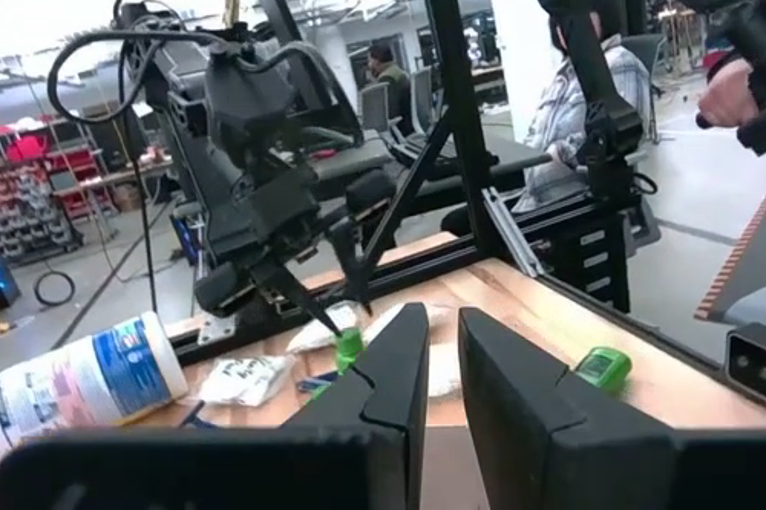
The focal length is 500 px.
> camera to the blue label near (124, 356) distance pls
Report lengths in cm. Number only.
52.6
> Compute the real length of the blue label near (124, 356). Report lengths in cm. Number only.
9.2
